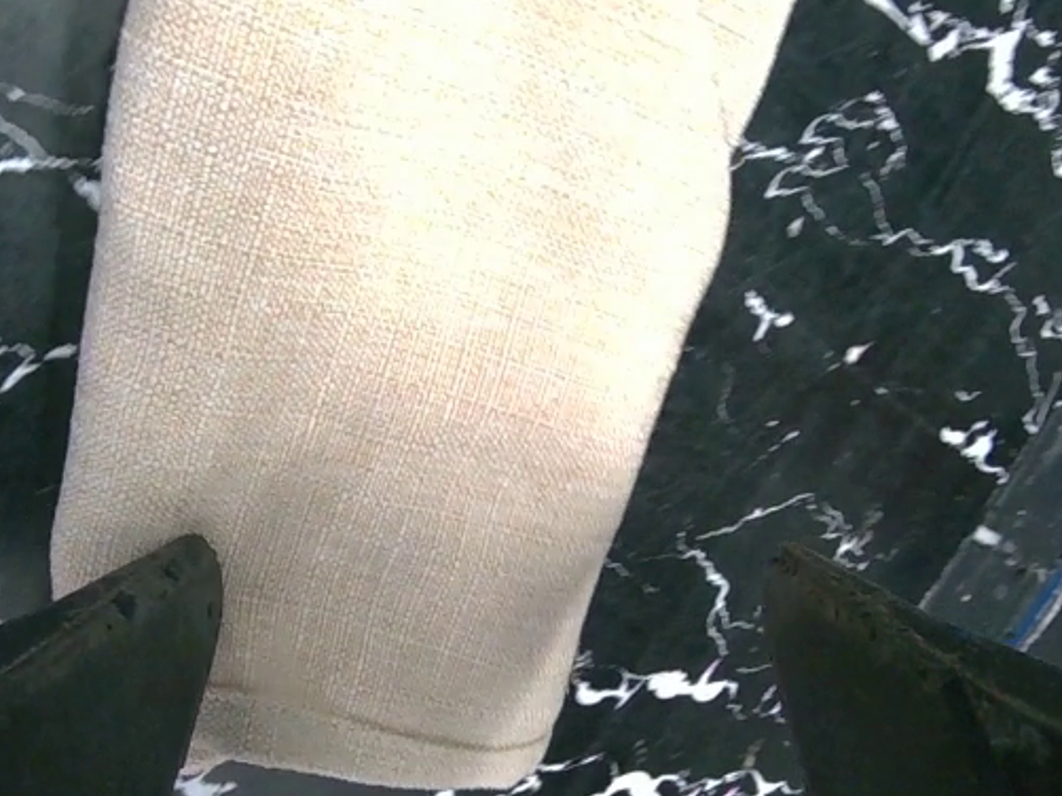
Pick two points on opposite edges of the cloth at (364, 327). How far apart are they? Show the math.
True span ≈ 9.1 cm
Edges: (92, 291), (673, 368)
Span in pixels = √((673 − 92)² + (368 − 291)²) = 586 px
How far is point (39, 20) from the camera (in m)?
0.120
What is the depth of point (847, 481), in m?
0.245
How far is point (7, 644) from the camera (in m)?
0.097
